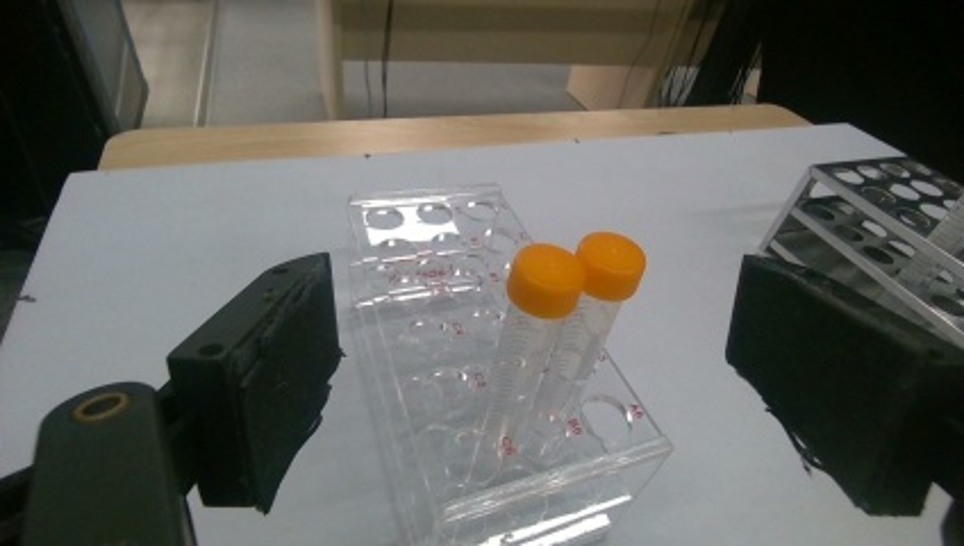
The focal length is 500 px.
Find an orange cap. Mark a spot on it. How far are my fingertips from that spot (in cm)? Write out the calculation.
Where the fingertips would meet: at (525, 281), depth ≈ 11.2 cm
Orange cap: at (544, 285), depth ≈ 13.3 cm
Forward = object depth − fingertip depth = 13.3 − 11.2 = 2.1 cm
Right of the fingertips ≈ 0.7 cm
Down from the fingertips ≈ 0.1 cm
Total distance = √(forward² + right² + down²) = √(2.1² + 0.7² + 0.1²) = 2.2 cm
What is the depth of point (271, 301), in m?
0.077
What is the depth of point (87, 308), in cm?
25.5
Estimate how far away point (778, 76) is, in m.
1.377
